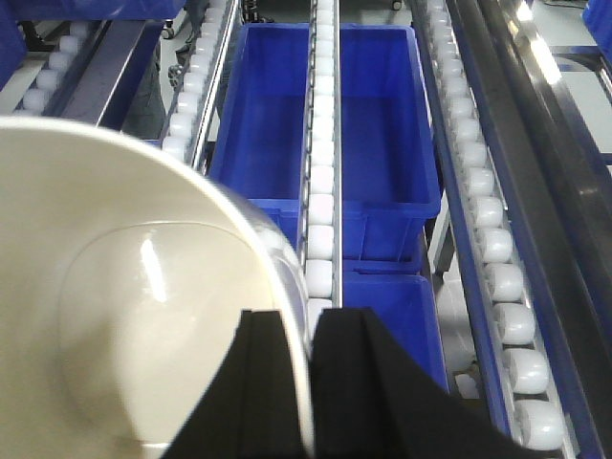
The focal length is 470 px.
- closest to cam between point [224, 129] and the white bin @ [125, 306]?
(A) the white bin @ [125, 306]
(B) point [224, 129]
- (A) the white bin @ [125, 306]
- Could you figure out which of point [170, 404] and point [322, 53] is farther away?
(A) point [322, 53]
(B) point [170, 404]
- (A) point [322, 53]
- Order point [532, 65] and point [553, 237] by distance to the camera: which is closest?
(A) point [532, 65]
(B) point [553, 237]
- (B) point [553, 237]
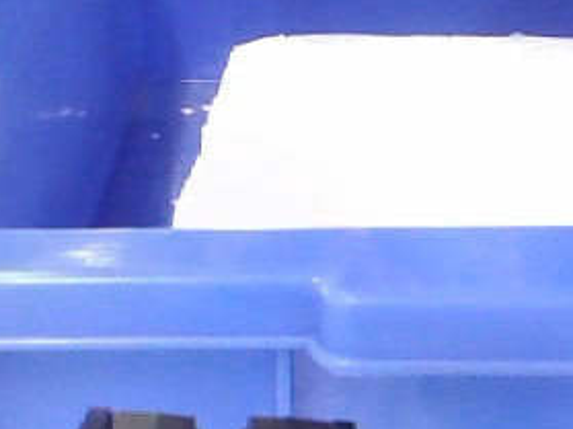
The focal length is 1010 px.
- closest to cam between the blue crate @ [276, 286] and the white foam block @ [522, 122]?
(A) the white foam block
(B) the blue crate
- (B) the blue crate
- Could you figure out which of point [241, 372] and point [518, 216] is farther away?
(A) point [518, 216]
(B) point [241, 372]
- (A) point [518, 216]
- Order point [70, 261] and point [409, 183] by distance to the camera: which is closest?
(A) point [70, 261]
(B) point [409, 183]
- (A) point [70, 261]
